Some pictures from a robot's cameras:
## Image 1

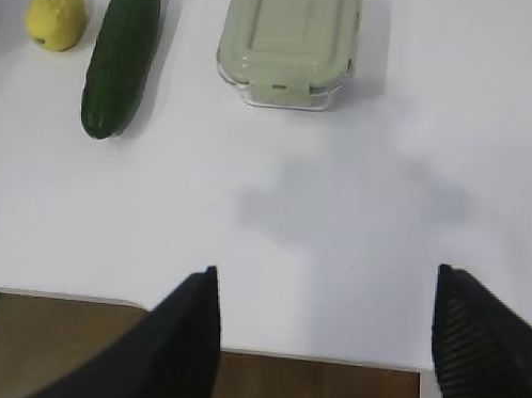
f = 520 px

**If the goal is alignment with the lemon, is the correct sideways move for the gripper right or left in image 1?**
Left

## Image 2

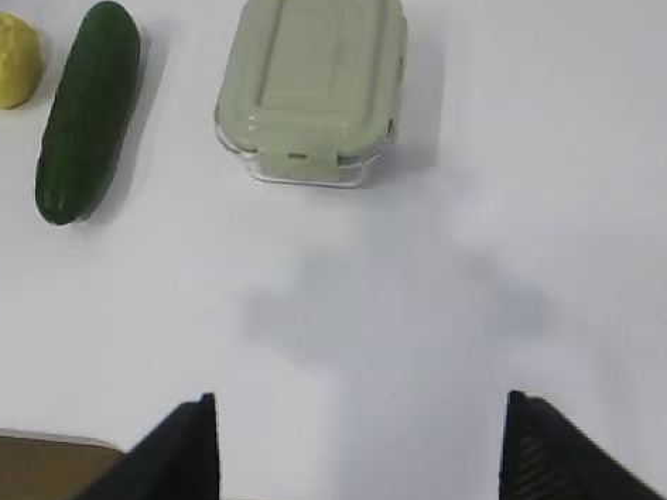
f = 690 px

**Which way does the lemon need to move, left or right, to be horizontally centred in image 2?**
Right

